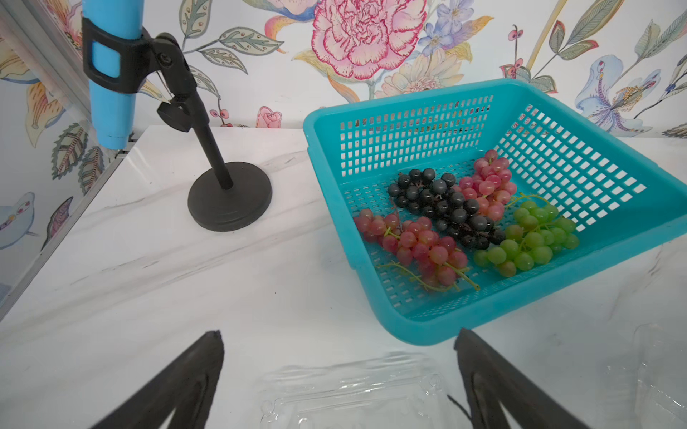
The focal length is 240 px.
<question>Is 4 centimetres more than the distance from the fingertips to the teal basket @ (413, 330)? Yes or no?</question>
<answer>no</answer>
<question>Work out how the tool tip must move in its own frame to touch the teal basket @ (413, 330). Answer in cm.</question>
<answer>right: 4.7; down: 4.7; forward: 4.3</answer>
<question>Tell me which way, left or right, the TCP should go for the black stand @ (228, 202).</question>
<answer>left</answer>
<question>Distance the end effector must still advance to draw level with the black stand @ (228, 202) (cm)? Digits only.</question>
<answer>22.5</answer>
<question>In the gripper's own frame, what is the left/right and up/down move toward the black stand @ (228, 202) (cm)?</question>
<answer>left: 14.7; down: 4.8</answer>
